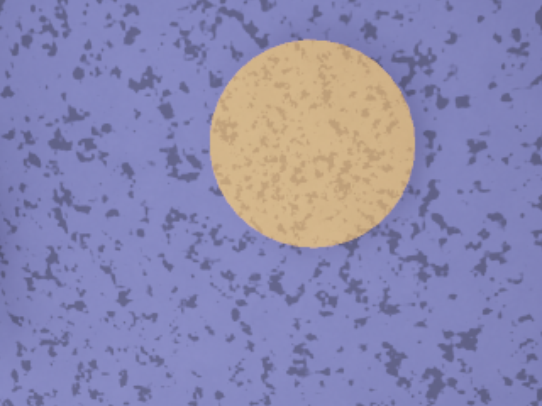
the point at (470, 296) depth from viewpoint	0.339 m.
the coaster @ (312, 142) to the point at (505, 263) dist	0.113 m.
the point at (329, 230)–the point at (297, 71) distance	0.079 m.
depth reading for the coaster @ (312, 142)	0.332 m.
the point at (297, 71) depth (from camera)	0.326 m.
